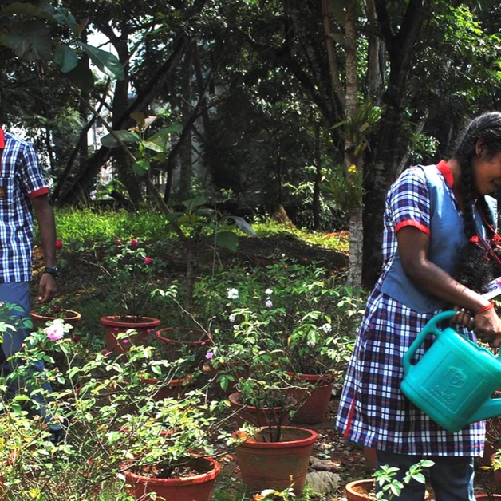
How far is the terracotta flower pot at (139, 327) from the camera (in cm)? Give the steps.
Edges: (99, 321), (160, 321)
True span ≈ 35.7 cm
Span in the image = 160 - 99 = 61 px
Focal length ≈ 780 px
Depth = focal length · true span / span in the image = 780 · 35.7 / 61 = 456.5 cm
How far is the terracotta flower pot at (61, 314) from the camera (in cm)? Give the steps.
Edges: (31, 319), (81, 317)
True span ≈ 31.1 cm
Span in the image = √((81 - 31)² + (319 - 317)²) = 50 px
Depth = focal length · true span / span in the image = 780 · 31.1 / 50 = 485.2 cm
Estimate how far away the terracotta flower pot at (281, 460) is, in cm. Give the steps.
Edges: (234, 454), (311, 454)
True span ≈ 28.2 cm
Span in the image = 311 - 234 = 77 px
Depth = focal length · true span / span in the image = 780 · 28.2 / 77 = 285.7 cm
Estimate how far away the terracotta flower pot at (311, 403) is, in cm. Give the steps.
Edges: (313, 374), (313, 425)
True span ≈ 24.5 cm
Span in the image = 425 - 374 = 51 px
Depth = focal length · true span / span in the image = 780 · 24.5 / 51 = 374.7 cm
